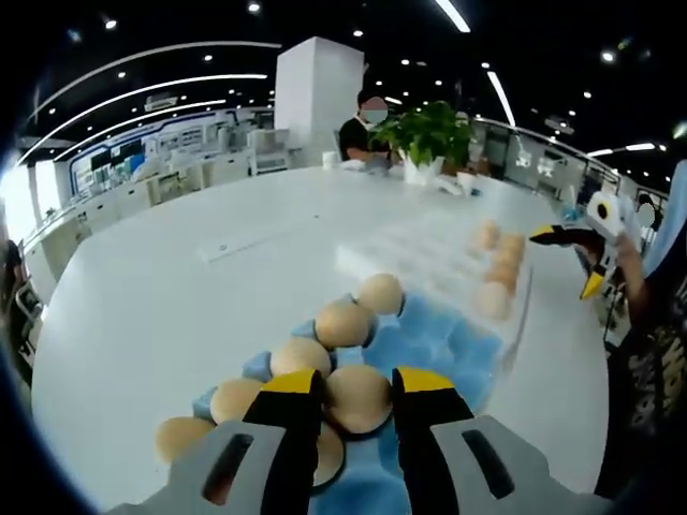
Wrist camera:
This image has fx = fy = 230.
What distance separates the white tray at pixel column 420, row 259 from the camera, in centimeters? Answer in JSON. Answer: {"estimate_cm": 27.7}
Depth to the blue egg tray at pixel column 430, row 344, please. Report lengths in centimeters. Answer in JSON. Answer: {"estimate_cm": 15.9}
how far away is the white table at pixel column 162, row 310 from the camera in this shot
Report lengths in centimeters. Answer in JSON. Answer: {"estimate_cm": 20.8}
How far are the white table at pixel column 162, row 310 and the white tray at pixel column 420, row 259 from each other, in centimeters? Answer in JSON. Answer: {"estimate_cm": 33.6}
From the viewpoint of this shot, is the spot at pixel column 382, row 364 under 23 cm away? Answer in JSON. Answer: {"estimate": true}
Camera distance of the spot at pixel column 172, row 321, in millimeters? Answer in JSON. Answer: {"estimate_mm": 197}
